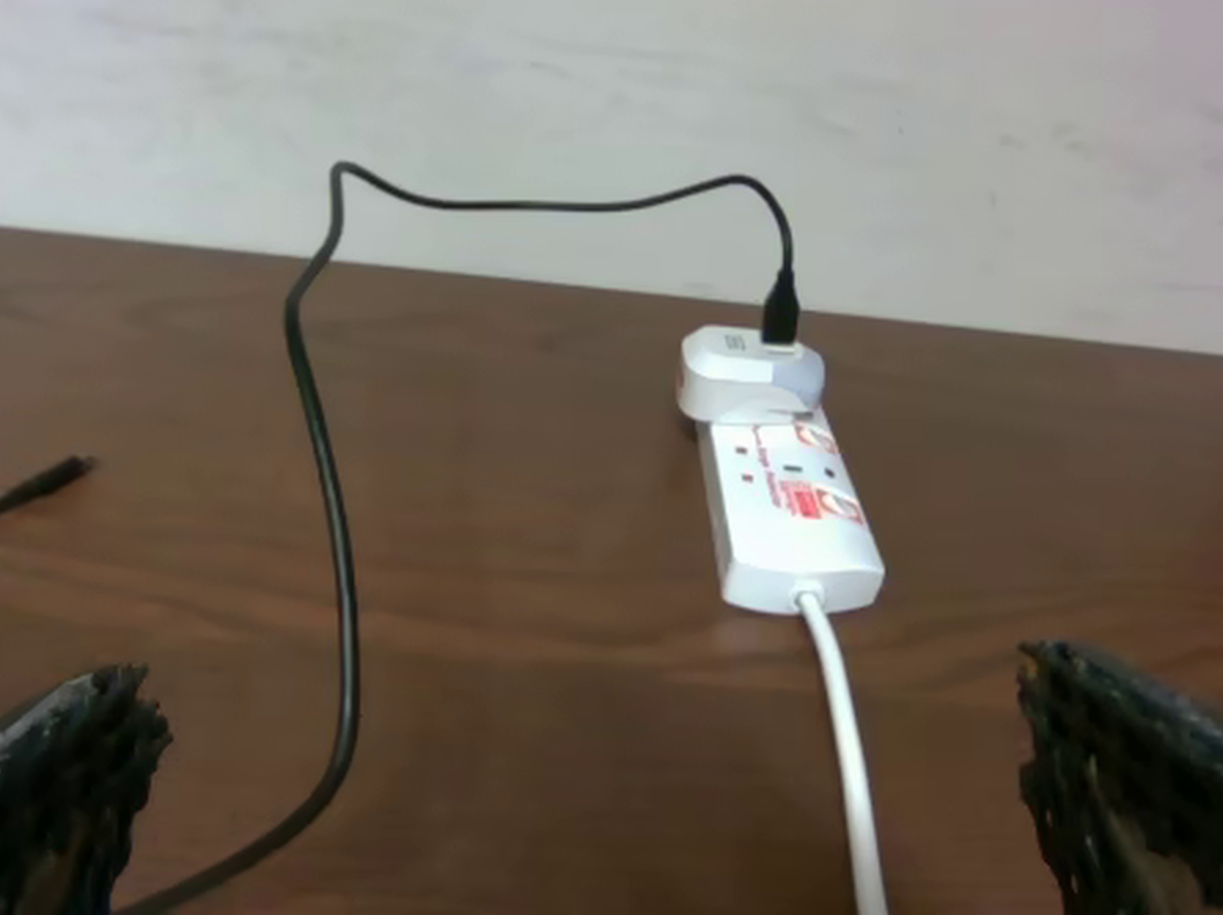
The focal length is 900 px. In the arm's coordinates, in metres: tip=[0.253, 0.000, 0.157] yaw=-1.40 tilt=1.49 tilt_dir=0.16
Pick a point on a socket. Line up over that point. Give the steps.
Socket: at (798, 520)
Spot straight below the gripper: below the image
Gap right in the image ≈ 0.105 m
Gap up in the image ≈ 0.234 m
Image right, in the arm's axes = (cos(yaw), sin(yaw)) = (cos(-1.40), sin(-1.40)) = (0.170, -0.985)
Image up, in the arm's axes = (-sin(yaw), cos(yaw)) = (0.985, 0.170)
Move = gap right · image right + gap up · image up = 0.105 · (0.170, -0.985) + 0.234 · (0.985, 0.170) = (0.248, -0.064) m
Target = tip + move = (0.253, 0.000) + (0.248, -0.064) = (0.501, -0.064) m
Distance to move = √(0.248² + (-0.064)²) = 0.256 m
Lined up already (within 0.02 m)? 0.256 ≥ 0.02, so no
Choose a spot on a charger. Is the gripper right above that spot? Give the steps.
Charger: at (787, 289)
Spot straight below the gripper: below the image
Gap right in the image ≈ 0.110 m
Gap up in the image ≈ 0.340 m
Image right, in the arm's axes = (cos(yaw), sin(yaw)) = (cos(-1.40), sin(-1.40)) = (0.170, -0.985)
Image up, in the arm's axes = (-sin(yaw), cos(yaw)) = (0.985, 0.170)
Move = gap right · image right + gap up · image up = 0.110 · (0.170, -0.985) + 0.340 · (0.985, 0.170) = (0.354, -0.051) m
Target = tip + move = (0.253, 0.000) + (0.354, -0.051) = (0.607, -0.051) m
Distance to move = √(0.354² + (-0.051)²) = 0.358 m
Lined up (within 0.02 m)? 0.358 ≥ 0.02, so no
